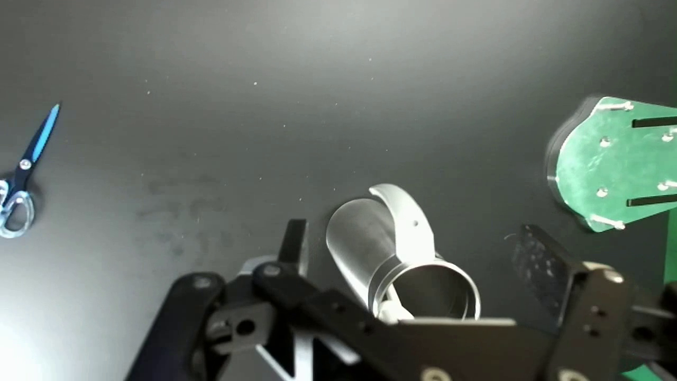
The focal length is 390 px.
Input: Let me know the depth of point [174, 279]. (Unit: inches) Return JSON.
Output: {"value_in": 19.2}
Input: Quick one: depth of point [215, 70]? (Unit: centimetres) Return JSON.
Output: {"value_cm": 45.5}
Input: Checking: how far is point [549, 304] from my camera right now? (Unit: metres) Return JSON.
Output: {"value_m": 0.136}
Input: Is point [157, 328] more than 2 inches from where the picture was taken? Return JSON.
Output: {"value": true}
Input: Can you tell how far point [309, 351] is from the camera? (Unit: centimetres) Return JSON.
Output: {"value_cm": 9.7}
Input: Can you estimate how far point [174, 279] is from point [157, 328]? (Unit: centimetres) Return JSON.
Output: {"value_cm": 43.9}
